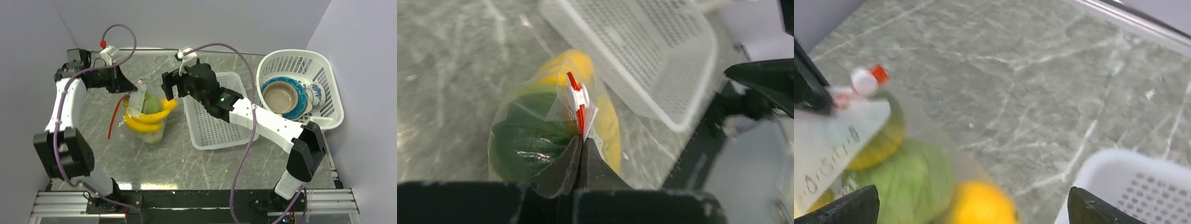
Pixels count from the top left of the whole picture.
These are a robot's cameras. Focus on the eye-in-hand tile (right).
Along the gripper's pointing direction, would the yellow oval fruit seen at (980, 213) lie beyond a 1 in advance? Answer: yes
Would the tool's pointing direction hit within 2 in of the yellow oval fruit seen at (980, 213)? Answer: no
